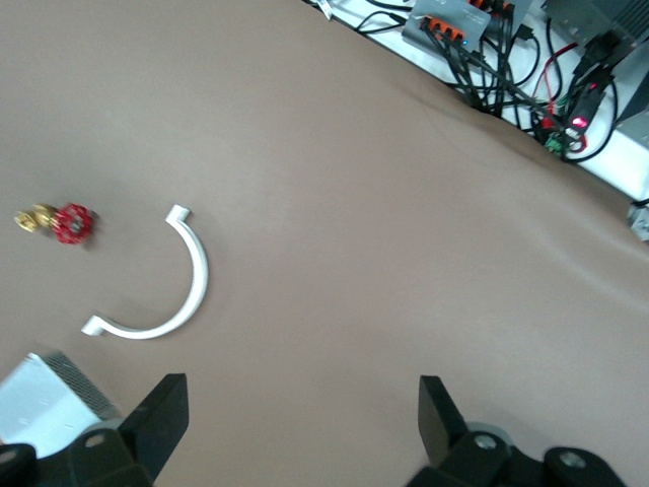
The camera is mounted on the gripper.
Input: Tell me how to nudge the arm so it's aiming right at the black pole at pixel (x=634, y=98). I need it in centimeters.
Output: Black pole not found.
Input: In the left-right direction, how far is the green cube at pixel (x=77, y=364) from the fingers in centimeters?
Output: No green cube in view.
Input: Where in the image do you see a white curved clip, and how far from the camera (in centimeters)?
Output: (x=199, y=282), 48.8 cm
Input: Where in the image can you see a small red-handled valve?
Output: (x=59, y=221)
